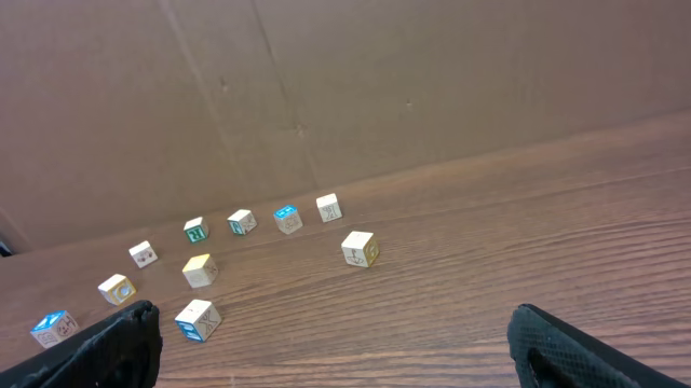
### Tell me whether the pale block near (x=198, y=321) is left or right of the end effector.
left

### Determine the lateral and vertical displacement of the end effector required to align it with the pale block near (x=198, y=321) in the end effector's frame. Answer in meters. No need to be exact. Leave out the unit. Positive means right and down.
(-0.15, 0.21)

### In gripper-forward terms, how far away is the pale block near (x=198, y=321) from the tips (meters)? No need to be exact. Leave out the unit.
0.21

